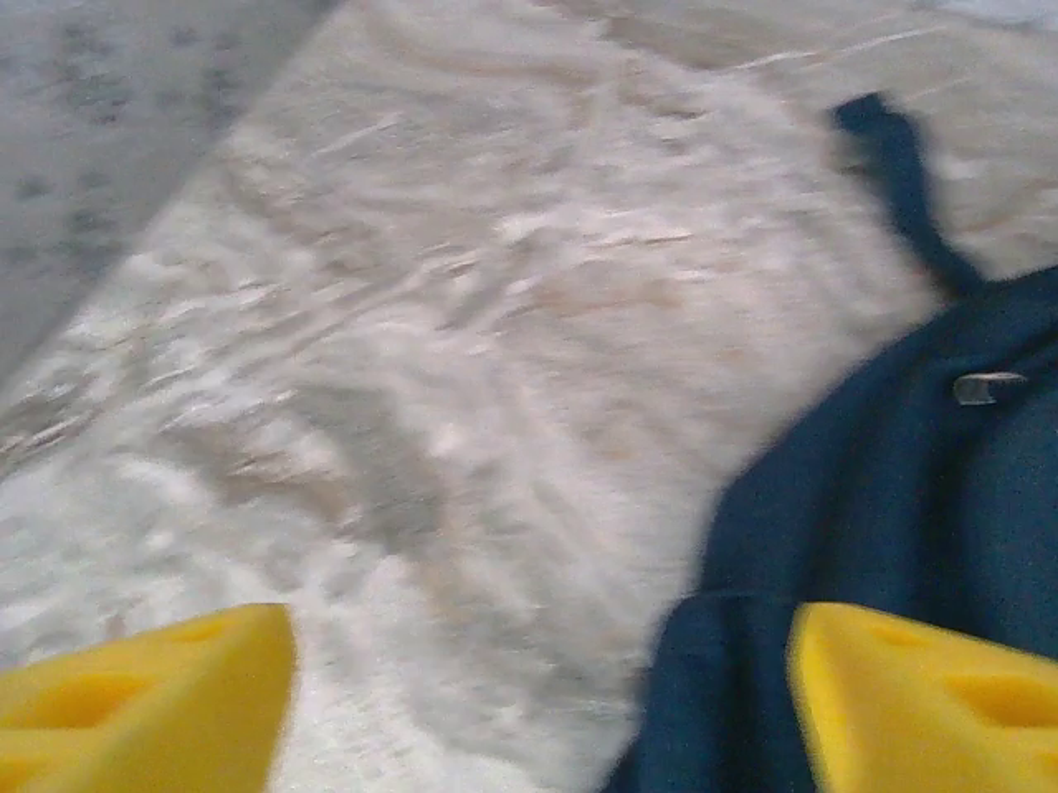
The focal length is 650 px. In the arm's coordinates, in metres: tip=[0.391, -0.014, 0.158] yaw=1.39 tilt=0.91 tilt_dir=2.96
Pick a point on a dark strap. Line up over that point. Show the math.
Dark strap: pixel (901, 182)
Where the gripper would land: (547, 684)
Gap right in the image ~ 0.164 m
Gap up in the image ~ 0.210 m
Image right, in the arm's axes = (cos(yaw), sin(yaw)) = (cos(1.39), sin(1.39)) = (0.180, 0.984)
Image up, in the arm's axes = (-sin(yaw), cos(yaw)) = (-0.984, 0.180)
Move = gap right * image right + gap up * image up = 0.164 * (0.180, 0.984) + 0.210 * (-0.984, 0.180) = (-0.177, 0.199) m
Target = tip + move = (0.391, -0.014) + (-0.177, 0.199) = (0.214, 0.185) m
Distance to move = sqrt((-0.177)**2 + 0.199**2) = 0.266 m
Lined up to begin with (within 0.02 m)? 0.266 >= 0.02, so no
